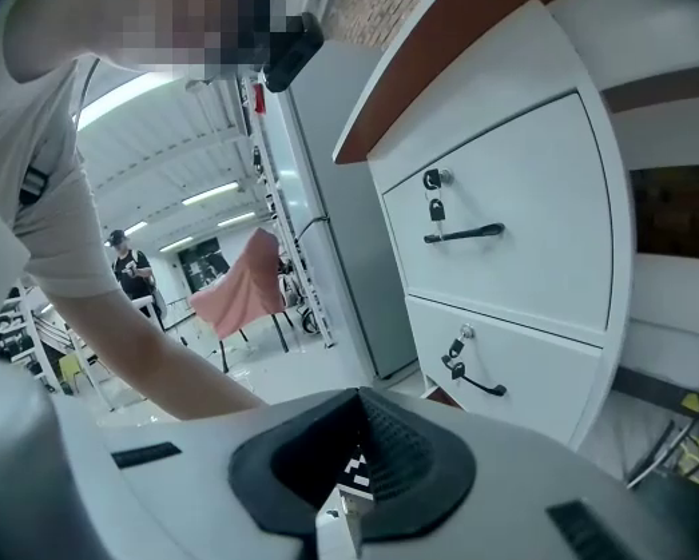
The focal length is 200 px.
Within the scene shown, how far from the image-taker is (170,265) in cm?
462.0

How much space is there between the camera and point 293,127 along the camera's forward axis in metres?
0.59

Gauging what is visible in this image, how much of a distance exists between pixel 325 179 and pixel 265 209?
5040 millimetres

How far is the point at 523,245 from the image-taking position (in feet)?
0.48

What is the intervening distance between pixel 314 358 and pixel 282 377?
228 millimetres

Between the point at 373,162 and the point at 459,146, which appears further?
the point at 373,162

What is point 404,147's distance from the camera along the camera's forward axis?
0.24 m

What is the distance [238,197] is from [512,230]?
17.748ft

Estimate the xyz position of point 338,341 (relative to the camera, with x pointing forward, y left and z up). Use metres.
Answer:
(1.020, 0.057, -0.320)

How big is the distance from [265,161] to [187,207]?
182.32 inches

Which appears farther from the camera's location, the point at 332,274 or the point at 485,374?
the point at 332,274

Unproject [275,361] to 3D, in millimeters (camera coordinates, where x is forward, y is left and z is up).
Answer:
(1313, 520, -569)

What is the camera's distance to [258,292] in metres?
1.35

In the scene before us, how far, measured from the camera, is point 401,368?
0.81 meters

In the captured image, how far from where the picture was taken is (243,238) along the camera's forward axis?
16.673ft

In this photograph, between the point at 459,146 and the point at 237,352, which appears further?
the point at 237,352

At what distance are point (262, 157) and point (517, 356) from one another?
55.85 inches

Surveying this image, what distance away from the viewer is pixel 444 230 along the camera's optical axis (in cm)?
23.6

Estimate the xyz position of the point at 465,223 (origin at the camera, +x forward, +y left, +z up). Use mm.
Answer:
(201, -128, 64)

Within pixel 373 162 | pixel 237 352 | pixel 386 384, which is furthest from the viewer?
pixel 237 352

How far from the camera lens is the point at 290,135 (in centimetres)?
58.6

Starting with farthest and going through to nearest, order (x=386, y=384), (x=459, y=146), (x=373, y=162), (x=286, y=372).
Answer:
(x=286, y=372)
(x=386, y=384)
(x=373, y=162)
(x=459, y=146)

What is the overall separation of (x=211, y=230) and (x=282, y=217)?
4987 mm
